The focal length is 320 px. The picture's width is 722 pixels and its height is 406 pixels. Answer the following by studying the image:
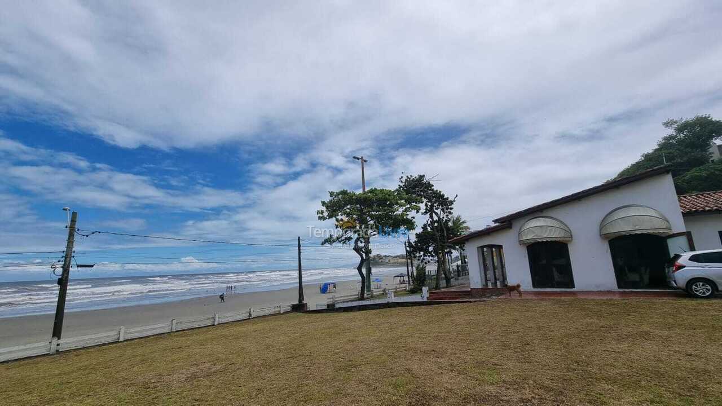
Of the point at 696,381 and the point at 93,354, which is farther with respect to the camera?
the point at 93,354

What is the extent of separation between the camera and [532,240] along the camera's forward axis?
1395 cm

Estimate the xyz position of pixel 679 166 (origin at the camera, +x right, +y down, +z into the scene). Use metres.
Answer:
(37.28, -4.26, 37.34)

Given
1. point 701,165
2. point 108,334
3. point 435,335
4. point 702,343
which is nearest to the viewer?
point 702,343

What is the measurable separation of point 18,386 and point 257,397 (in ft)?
22.2

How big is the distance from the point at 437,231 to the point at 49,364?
76.9 ft

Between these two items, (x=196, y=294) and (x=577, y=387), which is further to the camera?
(x=196, y=294)

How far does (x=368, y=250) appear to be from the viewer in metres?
24.1

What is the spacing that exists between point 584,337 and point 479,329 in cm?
239

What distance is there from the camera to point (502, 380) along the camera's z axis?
4965 mm

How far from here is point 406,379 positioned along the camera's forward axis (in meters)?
5.37

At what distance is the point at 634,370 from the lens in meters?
4.93

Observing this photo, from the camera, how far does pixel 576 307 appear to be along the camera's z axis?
1005cm

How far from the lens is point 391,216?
80.3ft

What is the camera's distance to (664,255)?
12242 mm

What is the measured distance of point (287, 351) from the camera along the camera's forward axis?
8.42 metres

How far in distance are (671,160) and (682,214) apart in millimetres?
36266

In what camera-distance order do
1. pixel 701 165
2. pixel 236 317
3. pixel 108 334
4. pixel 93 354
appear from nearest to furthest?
pixel 93 354
pixel 108 334
pixel 236 317
pixel 701 165

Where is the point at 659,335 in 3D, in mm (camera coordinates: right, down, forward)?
(6098, 2717, 6523)

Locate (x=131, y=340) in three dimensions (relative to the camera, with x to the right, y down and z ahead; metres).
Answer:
(-9.86, 5.91, 13.72)

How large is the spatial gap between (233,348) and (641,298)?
1302 centimetres

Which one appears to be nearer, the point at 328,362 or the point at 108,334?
the point at 328,362

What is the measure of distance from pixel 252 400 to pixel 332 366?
1800 mm
